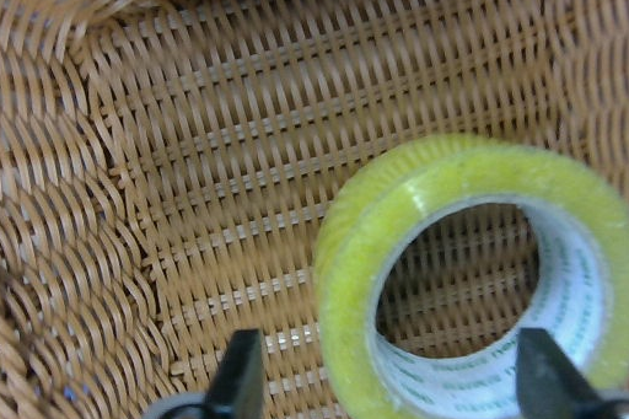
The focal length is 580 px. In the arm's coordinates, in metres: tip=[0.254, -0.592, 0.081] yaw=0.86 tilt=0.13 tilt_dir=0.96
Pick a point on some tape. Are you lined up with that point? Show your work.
Tape: at (446, 409)
Going straight down, the gripper lands at: (378, 325)
Offset right in the image ≈ 0.026 m
Offset up in the image ≈ -0.037 m
Image right, in the arm's axes = (cos(yaw), sin(yaw)) = (cos(0.86), sin(0.86)) = (0.652, 0.758)
Image up, in the arm's axes = (-sin(yaw), cos(yaw)) = (-0.758, 0.652)
Move = offset right × image right + offset up × image up = 0.026 × (0.652, 0.758) + (-0.037) × (-0.758, 0.652) = (0.045, -0.004) m
New position = tip + move = (0.254, -0.592) + (0.045, -0.004) = (0.299, -0.596) m
Length of the move = √(0.045² + (-0.004)²) = 0.045 m
Lined up (within 0.02 m)? 0.045 ≥ 0.02, so no
